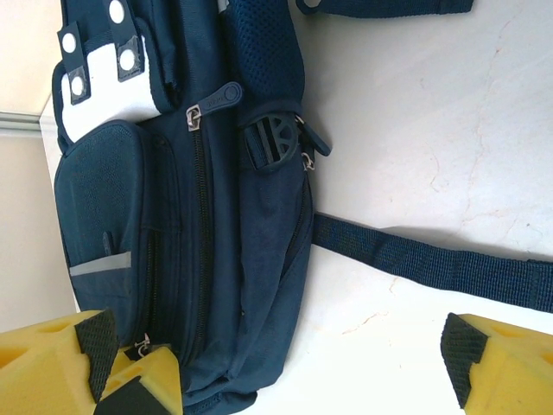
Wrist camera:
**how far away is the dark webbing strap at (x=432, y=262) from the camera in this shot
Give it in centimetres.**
Relative to the camera, the dark webbing strap at (x=432, y=262) sits at a depth of 19.3 centimetres.

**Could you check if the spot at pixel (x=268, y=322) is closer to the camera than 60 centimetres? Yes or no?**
Yes

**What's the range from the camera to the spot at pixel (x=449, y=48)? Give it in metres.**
The spot at pixel (x=449, y=48) lies at roughly 0.183 metres from the camera.

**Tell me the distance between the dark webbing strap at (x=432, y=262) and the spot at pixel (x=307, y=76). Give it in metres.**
Going straight from the dark webbing strap at (x=432, y=262) to the spot at pixel (x=307, y=76) covers 0.153 metres.

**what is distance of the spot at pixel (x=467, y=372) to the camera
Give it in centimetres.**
Measured from the camera, the spot at pixel (x=467, y=372) is 8.3 centimetres away.

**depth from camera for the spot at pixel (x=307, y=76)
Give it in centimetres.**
From the viewpoint of this photo, the spot at pixel (x=307, y=76) is 24.8 centimetres away.

